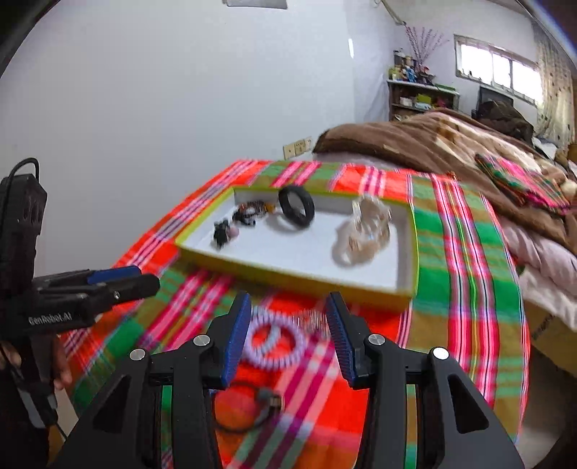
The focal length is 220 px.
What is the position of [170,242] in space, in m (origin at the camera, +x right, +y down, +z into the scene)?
(-0.185, 0.002, 0.317)

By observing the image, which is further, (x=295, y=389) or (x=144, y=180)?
(x=144, y=180)

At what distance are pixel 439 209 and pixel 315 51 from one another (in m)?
1.342

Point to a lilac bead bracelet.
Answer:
[271,343]

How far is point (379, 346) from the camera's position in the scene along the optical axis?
0.071 m

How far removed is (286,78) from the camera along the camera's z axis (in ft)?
3.239

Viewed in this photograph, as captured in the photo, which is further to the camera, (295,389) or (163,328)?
(163,328)

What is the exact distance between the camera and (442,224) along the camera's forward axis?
260mm

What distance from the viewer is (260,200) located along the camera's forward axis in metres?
0.350

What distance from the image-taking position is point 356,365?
6.8 centimetres

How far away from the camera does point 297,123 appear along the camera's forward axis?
1200 millimetres

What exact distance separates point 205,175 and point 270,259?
2.833 feet

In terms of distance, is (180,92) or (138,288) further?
(180,92)

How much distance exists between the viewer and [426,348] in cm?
15.2

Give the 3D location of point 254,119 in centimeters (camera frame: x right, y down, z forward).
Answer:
(-16.6, -62.5, 100.0)

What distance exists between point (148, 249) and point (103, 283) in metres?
0.226

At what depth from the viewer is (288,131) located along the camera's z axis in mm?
1182

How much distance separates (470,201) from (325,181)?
0.277 meters
